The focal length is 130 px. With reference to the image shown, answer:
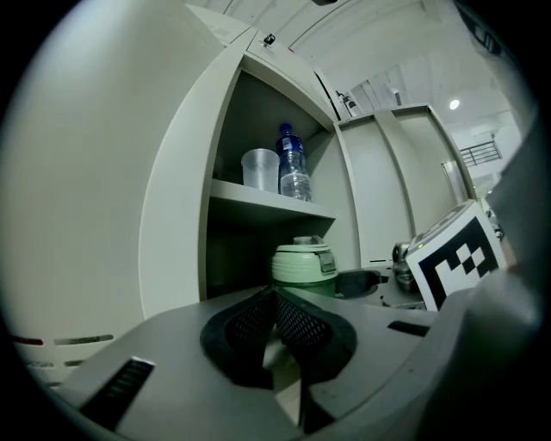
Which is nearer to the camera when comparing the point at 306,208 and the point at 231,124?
the point at 306,208

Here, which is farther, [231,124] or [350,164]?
[231,124]

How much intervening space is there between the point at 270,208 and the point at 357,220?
0.166 meters

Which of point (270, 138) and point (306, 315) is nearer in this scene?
point (306, 315)

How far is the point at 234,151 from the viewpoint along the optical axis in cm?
38.2

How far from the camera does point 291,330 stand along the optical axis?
0.242ft

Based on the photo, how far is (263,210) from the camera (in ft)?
0.618

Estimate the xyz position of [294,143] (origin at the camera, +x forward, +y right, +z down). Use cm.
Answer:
(25.6, 4.1, -16.8)

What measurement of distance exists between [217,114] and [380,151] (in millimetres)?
295

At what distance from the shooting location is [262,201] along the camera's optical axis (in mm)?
159

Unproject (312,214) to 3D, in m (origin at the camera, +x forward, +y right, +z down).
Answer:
(0.222, 0.063, -0.012)

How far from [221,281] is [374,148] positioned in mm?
572

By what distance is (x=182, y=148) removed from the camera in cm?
6.6

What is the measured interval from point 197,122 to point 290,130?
269 millimetres

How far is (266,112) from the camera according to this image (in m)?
0.258

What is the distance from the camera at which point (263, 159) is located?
0.187m

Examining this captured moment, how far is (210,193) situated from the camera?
0.120 metres
